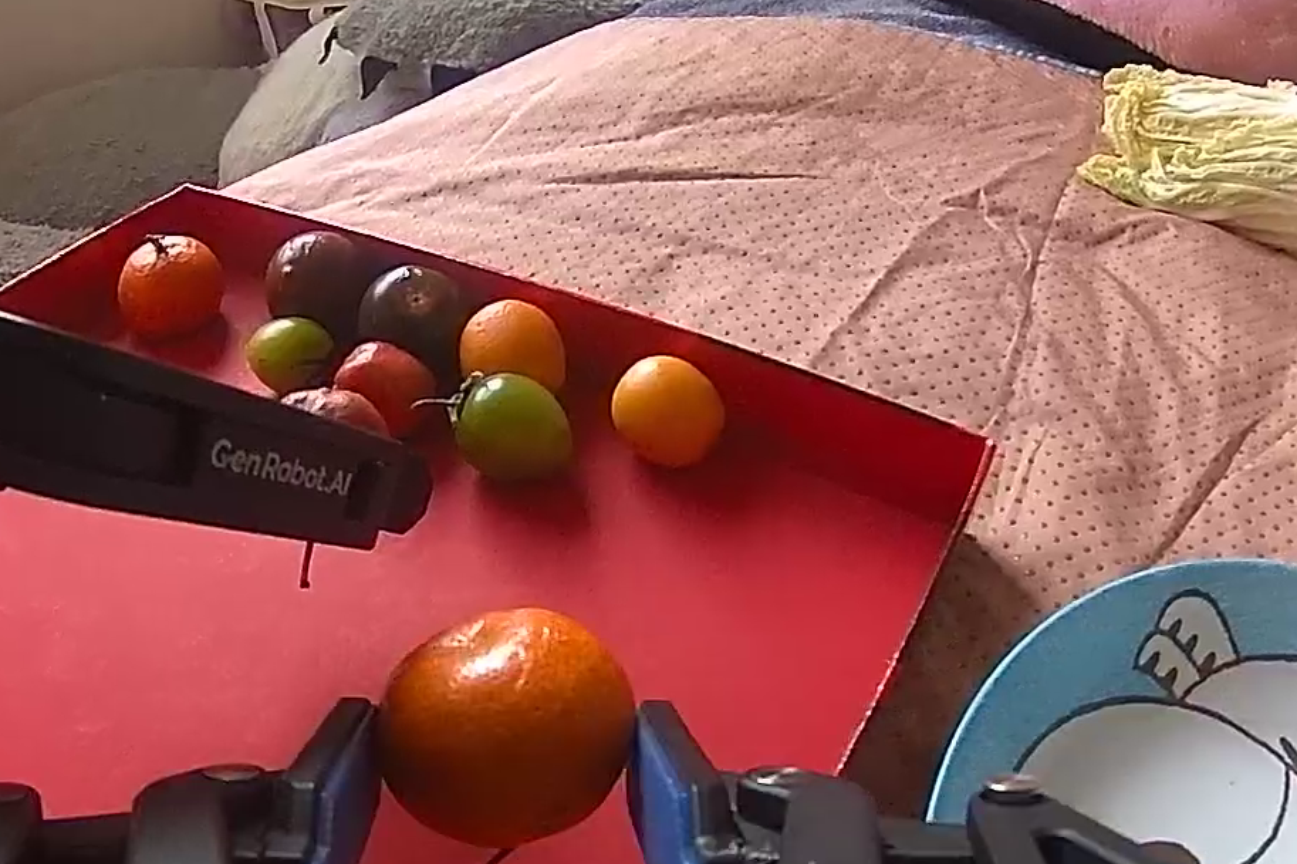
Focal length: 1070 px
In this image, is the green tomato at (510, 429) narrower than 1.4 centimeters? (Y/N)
N
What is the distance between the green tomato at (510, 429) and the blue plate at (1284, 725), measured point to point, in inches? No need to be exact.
9 inches
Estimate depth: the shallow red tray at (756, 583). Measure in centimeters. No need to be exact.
28 centimeters
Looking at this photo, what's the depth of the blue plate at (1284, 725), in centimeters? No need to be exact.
22 centimeters
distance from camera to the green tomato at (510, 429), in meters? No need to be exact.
0.30 meters
